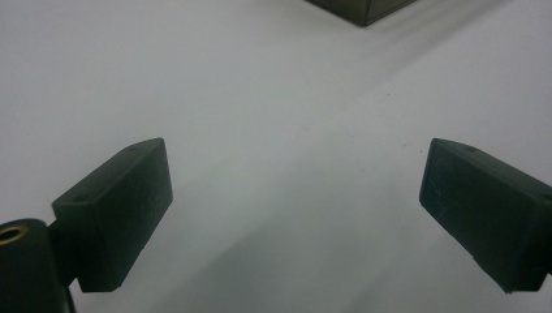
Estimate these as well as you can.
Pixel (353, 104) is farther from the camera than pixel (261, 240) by 4.8 cm.
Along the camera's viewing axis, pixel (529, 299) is 9.8 cm out.
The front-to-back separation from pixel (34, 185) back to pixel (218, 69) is 5.4 cm.
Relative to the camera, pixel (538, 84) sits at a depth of 16.7 cm.
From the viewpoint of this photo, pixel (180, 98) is 17.7 cm away.
